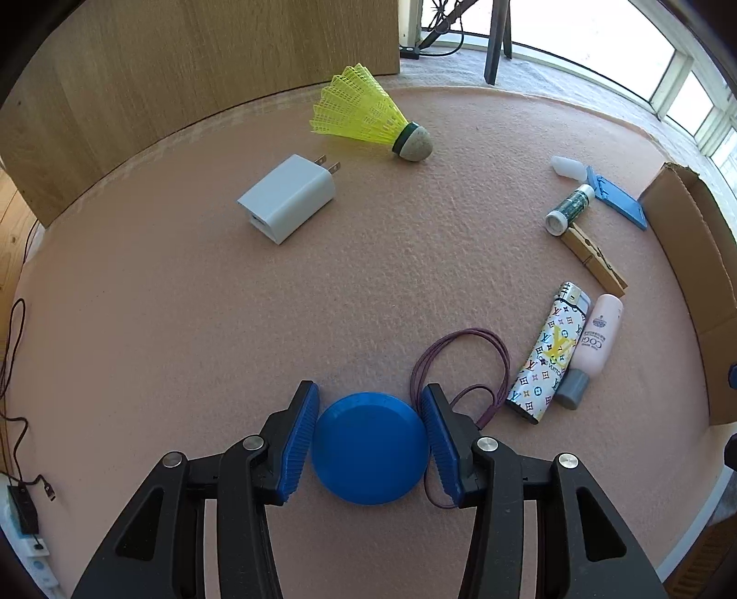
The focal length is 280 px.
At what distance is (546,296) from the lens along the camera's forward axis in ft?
0.464

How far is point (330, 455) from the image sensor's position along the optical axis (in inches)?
3.96

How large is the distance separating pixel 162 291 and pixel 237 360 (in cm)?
7.8

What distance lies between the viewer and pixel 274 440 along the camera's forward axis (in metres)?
0.079

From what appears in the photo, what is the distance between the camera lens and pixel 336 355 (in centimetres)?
13.3

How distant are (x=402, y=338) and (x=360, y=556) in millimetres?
112

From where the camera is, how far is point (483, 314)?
0.139 m

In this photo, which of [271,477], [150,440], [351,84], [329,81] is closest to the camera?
[271,477]

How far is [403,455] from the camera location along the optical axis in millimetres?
100

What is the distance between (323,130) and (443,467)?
0.202 meters

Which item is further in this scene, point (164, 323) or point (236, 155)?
point (236, 155)

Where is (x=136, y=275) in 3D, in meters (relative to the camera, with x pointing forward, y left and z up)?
(0.151, 0.168, 0.027)

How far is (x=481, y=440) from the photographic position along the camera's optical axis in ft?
0.248

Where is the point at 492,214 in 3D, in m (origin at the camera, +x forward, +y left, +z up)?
(0.161, -0.077, 0.063)

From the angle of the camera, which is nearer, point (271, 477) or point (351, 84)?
point (271, 477)

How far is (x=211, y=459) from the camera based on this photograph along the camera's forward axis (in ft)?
0.233
